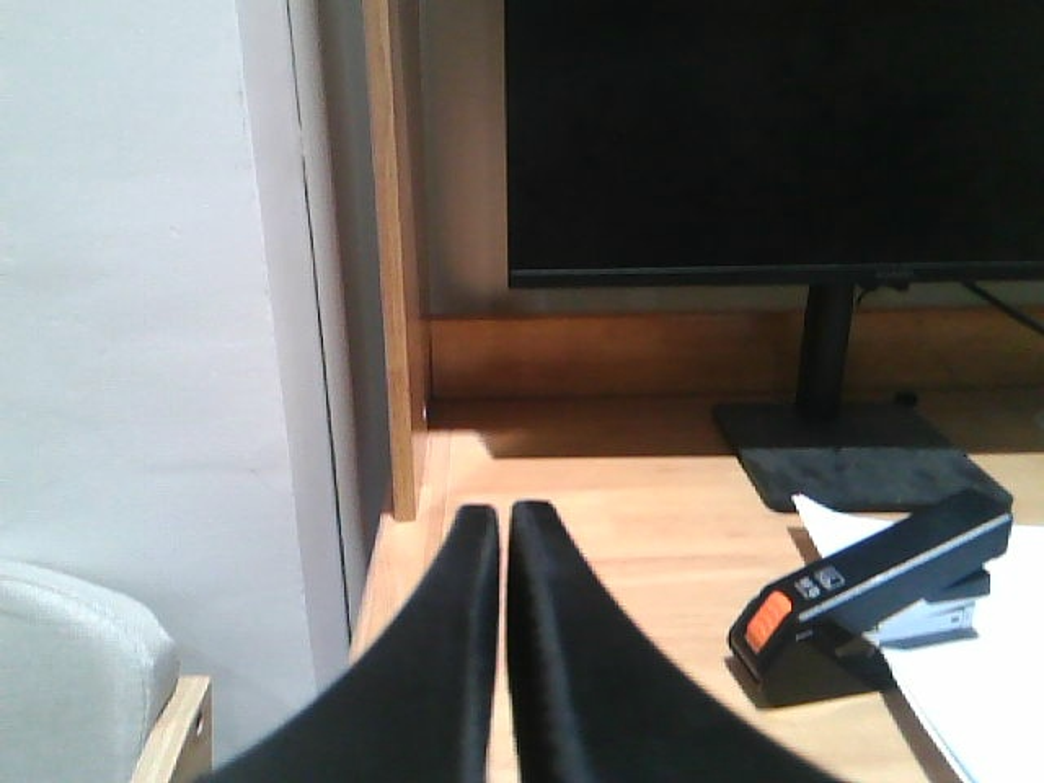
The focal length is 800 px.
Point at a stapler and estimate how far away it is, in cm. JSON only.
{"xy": [904, 588], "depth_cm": 40.3}
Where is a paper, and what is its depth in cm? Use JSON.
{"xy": [973, 692], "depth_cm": 38.9}
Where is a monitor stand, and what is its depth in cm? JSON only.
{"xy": [857, 457], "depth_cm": 60.8}
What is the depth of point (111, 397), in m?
0.523
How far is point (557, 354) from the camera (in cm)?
76.6
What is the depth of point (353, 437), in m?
0.716
